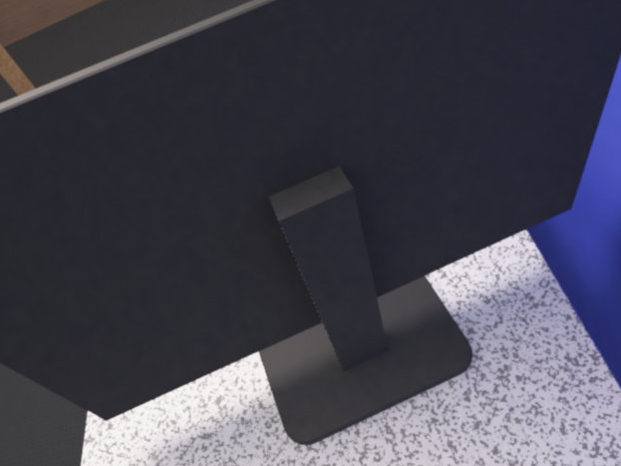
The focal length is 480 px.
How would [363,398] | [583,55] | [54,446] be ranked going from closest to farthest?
[583,55] < [363,398] < [54,446]

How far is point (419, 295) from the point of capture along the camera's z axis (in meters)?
0.571

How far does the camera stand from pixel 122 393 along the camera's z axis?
0.457 metres

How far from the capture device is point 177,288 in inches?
14.94

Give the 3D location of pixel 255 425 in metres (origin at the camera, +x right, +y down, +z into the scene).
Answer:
(-0.060, 0.211, 0.530)

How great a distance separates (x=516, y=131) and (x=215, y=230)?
0.251 meters

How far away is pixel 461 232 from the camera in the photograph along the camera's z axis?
1.536 feet

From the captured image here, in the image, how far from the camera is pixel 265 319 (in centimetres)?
45.5

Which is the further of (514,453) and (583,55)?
(514,453)

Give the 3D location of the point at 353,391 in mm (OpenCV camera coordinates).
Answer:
(46, 170, 519)

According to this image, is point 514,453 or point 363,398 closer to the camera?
point 514,453

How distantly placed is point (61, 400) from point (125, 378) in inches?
50.40

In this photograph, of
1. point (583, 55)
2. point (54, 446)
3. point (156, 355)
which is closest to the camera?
point (583, 55)

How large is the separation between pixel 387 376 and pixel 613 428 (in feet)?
0.706

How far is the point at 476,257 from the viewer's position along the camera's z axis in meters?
0.596

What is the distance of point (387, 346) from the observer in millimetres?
530

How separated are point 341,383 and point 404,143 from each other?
29.0 centimetres

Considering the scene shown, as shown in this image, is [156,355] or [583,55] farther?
[156,355]

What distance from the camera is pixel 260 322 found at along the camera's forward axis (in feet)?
1.495

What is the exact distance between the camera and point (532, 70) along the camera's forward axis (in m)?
0.349

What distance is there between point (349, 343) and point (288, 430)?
0.378ft

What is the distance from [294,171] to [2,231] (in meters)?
0.183

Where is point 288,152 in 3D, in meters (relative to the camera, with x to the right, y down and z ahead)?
(-0.015, -0.054, 0.322)
